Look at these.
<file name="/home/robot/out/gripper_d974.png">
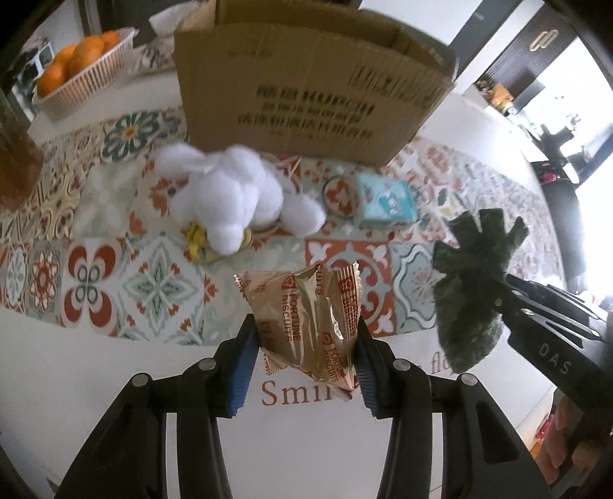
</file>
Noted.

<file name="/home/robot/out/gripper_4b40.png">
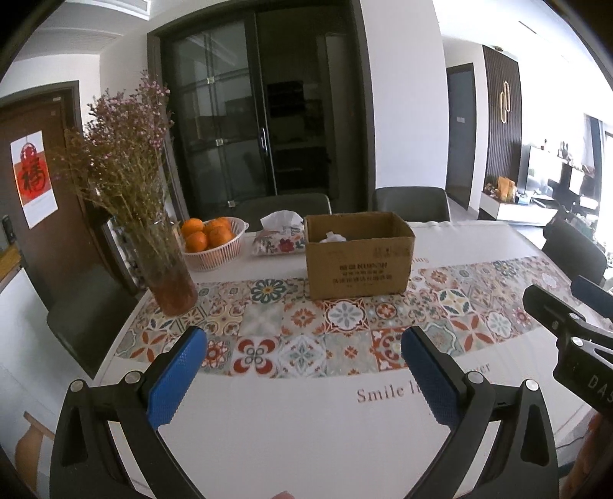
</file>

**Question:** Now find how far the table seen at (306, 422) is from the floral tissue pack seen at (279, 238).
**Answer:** Approx. 0.516 m.

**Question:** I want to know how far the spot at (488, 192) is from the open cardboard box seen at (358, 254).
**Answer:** Approx. 2.751 m.

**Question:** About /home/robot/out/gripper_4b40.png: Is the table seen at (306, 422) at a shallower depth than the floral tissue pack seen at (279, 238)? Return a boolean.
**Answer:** True

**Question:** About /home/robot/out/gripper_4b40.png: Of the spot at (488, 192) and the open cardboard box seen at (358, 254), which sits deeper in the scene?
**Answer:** The spot at (488, 192).

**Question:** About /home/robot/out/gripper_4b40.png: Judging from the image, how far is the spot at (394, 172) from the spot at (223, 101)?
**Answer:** Approx. 1.329 m.

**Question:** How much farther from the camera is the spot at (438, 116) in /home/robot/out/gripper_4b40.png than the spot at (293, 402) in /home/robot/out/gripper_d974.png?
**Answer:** 1.050 m.

